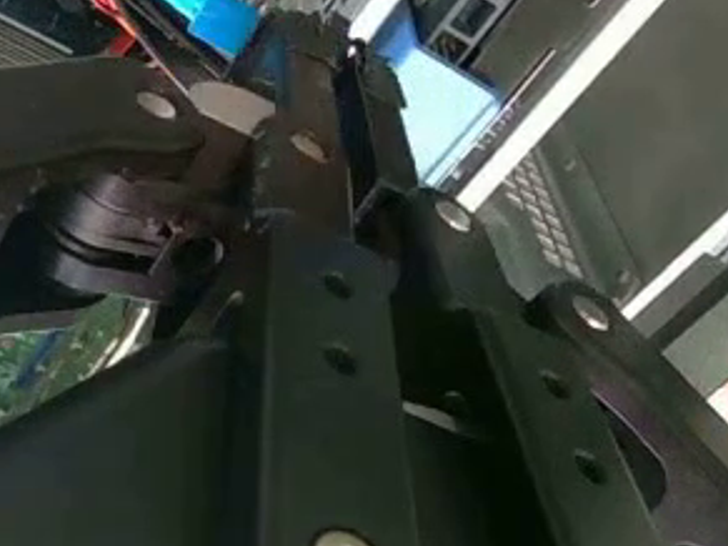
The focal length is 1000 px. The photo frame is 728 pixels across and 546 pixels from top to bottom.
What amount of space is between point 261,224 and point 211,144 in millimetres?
19

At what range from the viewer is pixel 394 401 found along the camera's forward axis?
8.2cm

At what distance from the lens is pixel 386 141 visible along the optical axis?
0.450ft

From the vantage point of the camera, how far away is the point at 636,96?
0.281 meters

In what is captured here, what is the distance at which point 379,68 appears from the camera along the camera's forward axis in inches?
6.03

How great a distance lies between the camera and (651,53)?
28.2 cm

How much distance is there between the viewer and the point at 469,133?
0.194 meters

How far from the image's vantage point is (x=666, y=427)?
112mm

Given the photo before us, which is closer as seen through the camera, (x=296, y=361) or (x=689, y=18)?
(x=296, y=361)

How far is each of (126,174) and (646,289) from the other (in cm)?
13.8

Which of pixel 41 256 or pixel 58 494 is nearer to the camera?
pixel 58 494

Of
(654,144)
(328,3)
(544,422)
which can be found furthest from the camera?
(654,144)

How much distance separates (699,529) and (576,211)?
0.178 m

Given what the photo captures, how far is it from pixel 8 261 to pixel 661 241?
0.183 meters

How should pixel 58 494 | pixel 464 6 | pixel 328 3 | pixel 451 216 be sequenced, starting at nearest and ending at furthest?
pixel 58 494, pixel 451 216, pixel 464 6, pixel 328 3

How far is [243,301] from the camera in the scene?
0.089 meters

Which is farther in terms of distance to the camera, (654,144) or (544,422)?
(654,144)

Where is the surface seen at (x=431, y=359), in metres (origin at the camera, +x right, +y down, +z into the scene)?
(0.007, 0.009, 0.110)

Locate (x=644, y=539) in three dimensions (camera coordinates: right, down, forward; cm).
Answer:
(2.2, 2.1, 8.4)

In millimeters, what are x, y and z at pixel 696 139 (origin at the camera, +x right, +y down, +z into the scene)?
(80, -33, 249)

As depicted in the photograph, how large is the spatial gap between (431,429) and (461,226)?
0.039m

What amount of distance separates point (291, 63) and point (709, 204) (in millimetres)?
135

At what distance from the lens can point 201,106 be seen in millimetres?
119
